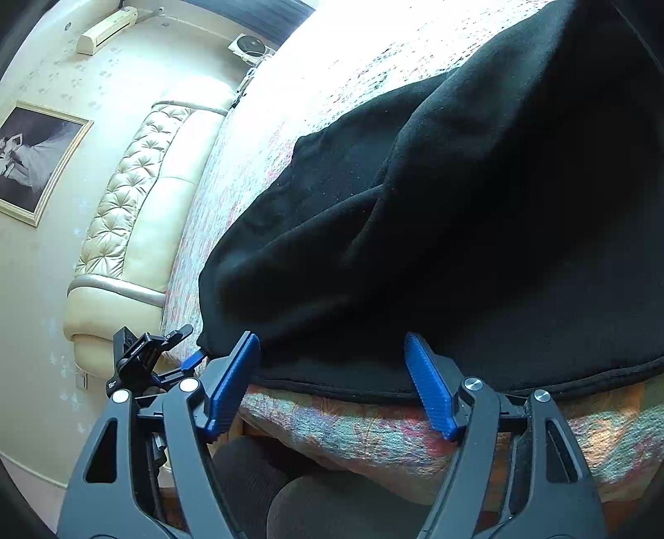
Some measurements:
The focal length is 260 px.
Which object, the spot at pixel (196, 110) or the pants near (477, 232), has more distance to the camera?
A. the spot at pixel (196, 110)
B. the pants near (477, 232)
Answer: A
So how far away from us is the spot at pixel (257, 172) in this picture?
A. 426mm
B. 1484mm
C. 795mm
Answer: A
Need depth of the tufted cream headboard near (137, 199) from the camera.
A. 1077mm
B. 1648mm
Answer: A
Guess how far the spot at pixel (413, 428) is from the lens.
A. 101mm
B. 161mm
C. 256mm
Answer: A
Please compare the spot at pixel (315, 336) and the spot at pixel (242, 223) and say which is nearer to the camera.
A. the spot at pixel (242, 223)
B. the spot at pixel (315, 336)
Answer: B
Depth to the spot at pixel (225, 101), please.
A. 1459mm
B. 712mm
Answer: A
